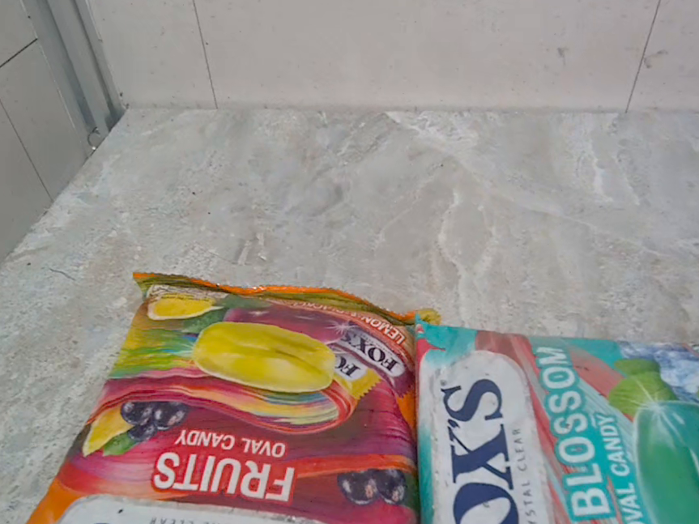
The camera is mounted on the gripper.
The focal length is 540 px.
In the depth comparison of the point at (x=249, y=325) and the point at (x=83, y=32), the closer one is the point at (x=249, y=325).
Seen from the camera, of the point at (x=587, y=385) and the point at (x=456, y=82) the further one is the point at (x=456, y=82).
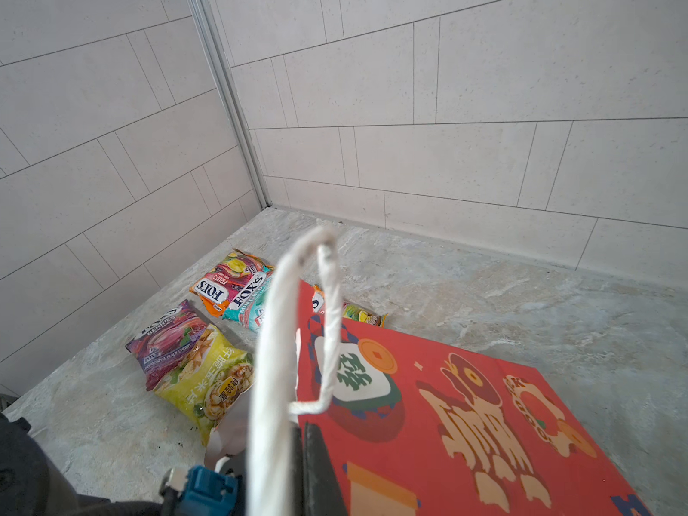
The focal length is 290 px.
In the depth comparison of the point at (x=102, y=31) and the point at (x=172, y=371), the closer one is the point at (x=172, y=371).
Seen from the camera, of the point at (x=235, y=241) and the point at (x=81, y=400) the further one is the point at (x=235, y=241).
